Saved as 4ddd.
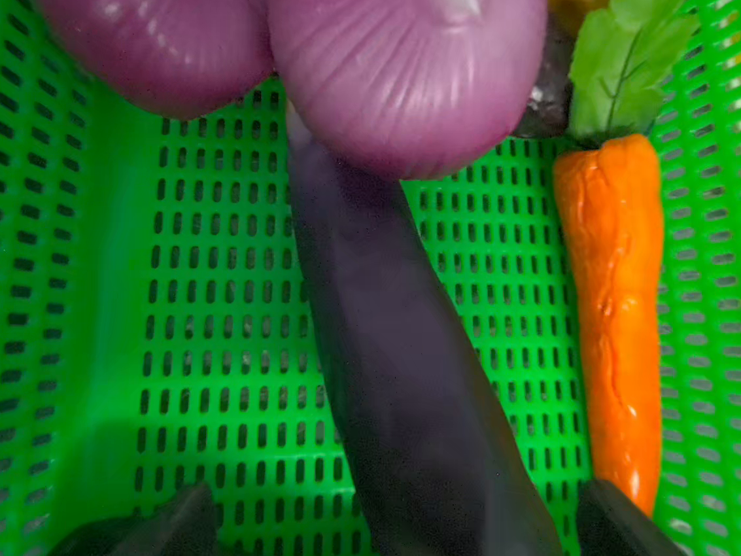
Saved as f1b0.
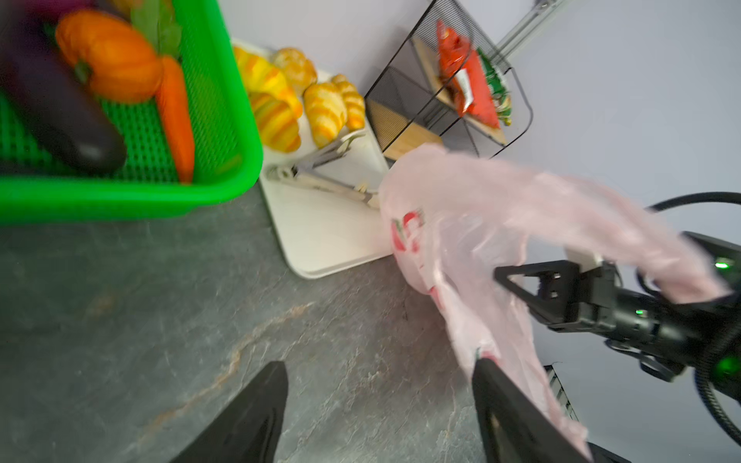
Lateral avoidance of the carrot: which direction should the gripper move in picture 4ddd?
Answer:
left
